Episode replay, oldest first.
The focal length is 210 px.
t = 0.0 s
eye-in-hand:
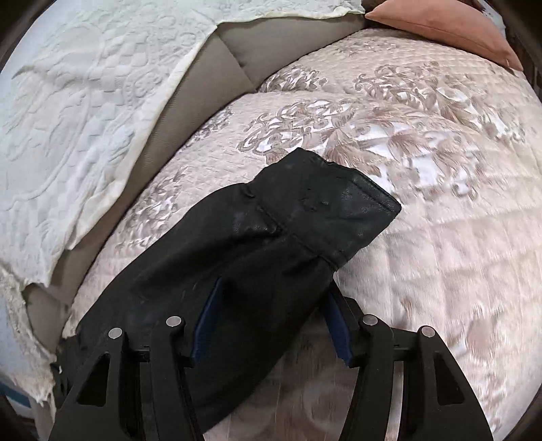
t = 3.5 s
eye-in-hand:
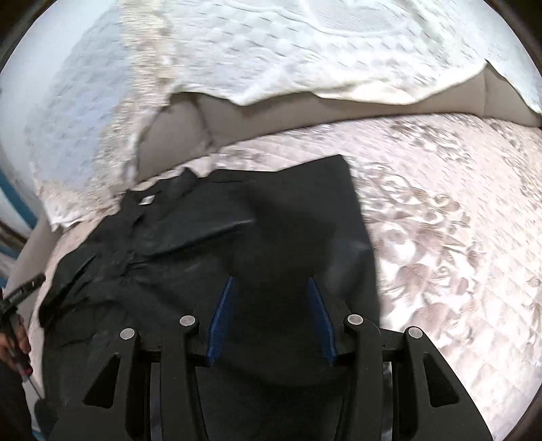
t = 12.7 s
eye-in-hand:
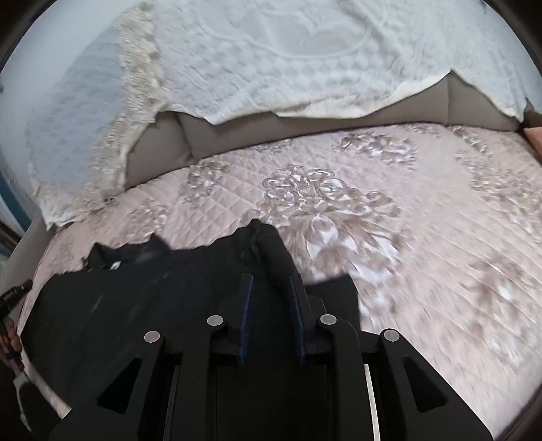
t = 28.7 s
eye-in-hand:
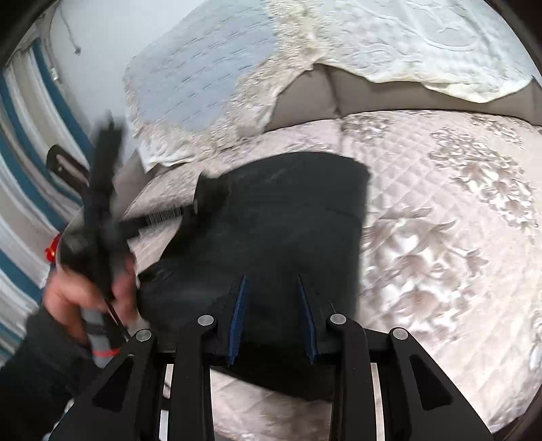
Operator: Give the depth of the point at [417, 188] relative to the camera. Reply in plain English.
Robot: About 22.1 cm.
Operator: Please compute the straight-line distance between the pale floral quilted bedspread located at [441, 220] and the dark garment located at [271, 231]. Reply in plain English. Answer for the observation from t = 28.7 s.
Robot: My estimate is 19.0 cm.
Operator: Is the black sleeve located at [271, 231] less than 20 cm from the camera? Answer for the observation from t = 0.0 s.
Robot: yes
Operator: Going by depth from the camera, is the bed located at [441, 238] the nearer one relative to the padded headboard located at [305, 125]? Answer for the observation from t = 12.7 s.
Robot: yes
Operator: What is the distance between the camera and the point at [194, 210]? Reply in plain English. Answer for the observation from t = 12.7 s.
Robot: I'd say 33.1 cm.
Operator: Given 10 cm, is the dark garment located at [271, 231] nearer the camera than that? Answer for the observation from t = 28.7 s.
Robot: no
